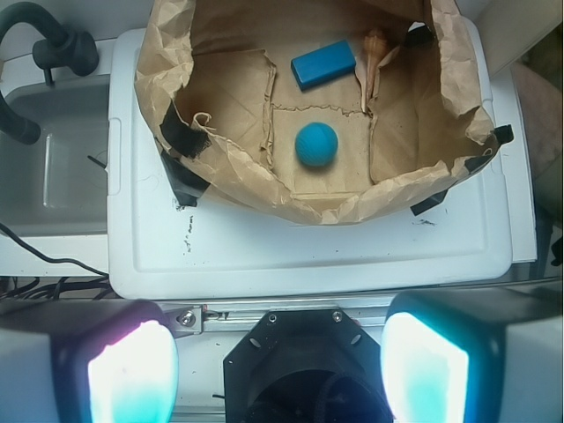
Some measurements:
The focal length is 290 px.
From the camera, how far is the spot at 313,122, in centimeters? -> 29.9 cm or so.
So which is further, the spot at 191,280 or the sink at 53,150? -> The sink at 53,150 lies farther out.
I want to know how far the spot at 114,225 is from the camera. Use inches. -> About 11.7 in.
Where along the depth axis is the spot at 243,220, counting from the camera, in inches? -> Looks like 11.6 in.
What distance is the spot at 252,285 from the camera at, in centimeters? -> That's 28.9 cm.
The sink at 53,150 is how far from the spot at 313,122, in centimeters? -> Around 33.7 cm.
